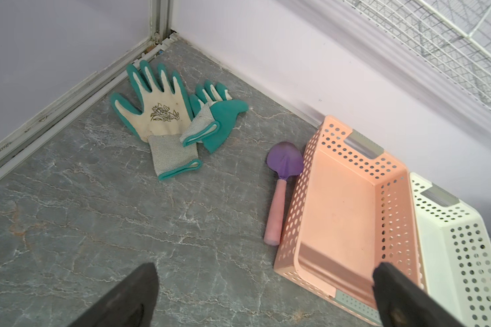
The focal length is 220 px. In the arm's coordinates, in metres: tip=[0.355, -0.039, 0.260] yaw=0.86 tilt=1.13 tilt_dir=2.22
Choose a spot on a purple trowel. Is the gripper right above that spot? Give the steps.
Purple trowel: pixel (285, 161)
Where the gripper would land: (179, 303)
Gap right in the picture: about 0.147 m
Gap up in the picture: about 0.215 m
Picture right, in the arm's axes = (cos(yaw), sin(yaw)) = (cos(0.86), sin(0.86)) = (0.652, 0.758)
Picture up, in the arm's axes = (-sin(yaw), cos(yaw)) = (-0.758, 0.652)
Move = gap right * picture right + gap up * picture up = 0.147 * (0.652, 0.758) + 0.215 * (-0.758, 0.652) = (-0.067, 0.252) m
Target = tip + move = (0.355, -0.039) + (-0.067, 0.252) = (0.288, 0.213) m
Distance to move = sqrt((-0.067)^2 + 0.252^2) = 0.261 m
Lined up (within 0.02 m)? 0.261 >= 0.02, so no
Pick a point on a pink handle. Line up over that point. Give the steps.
Pink handle: pixel (276, 211)
Where the gripper would land: (179, 303)
Gap right in the picture: about 0.125 m
Gap up in the picture: about 0.121 m
Picture right, in the arm's axes = (cos(yaw), sin(yaw)) = (cos(0.86), sin(0.86)) = (0.652, 0.758)
Picture up, in the arm's axes = (-sin(yaw), cos(yaw)) = (-0.758, 0.652)
Move = gap right * picture right + gap up * picture up = 0.125 * (0.652, 0.758) + 0.121 * (-0.758, 0.652) = (-0.010, 0.174) m
Target = tip + move = (0.355, -0.039) + (-0.010, 0.174) = (0.345, 0.135) m
Distance to move = sqrt((-0.010)^2 + 0.174^2) = 0.174 m
Lined up before the move (within 0.02 m)? 0.174 >= 0.02, so no
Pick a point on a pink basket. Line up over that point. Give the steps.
Pink basket: pixel (349, 226)
Where the gripper would land: (179, 303)
Gap right in the picture: about 0.294 m
Gap up in the picture: about 0.124 m
Picture right, in the arm's axes = (cos(yaw), sin(yaw)) = (cos(0.86), sin(0.86)) = (0.652, 0.758)
Picture up, in the arm's axes = (-sin(yaw), cos(yaw)) = (-0.758, 0.652)
Move = gap right * picture right + gap up * picture up = 0.294 * (0.652, 0.758) + 0.124 * (-0.758, 0.652) = (0.098, 0.304) m
Target = tip + move = (0.355, -0.039) + (0.098, 0.304) = (0.453, 0.265) m
Distance to move = sqrt(0.098^2 + 0.304^2) = 0.319 m
Lined up before the move (within 0.02 m)? 0.319 >= 0.02, so no
